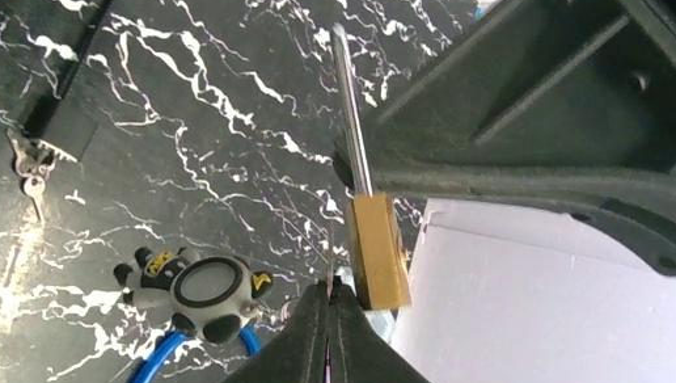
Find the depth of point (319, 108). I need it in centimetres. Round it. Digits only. 64
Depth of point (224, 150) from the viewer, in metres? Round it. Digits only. 0.53
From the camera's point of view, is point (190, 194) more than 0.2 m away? yep
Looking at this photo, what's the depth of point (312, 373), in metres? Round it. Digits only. 0.08
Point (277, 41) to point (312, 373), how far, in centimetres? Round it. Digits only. 51
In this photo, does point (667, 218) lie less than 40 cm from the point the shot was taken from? yep
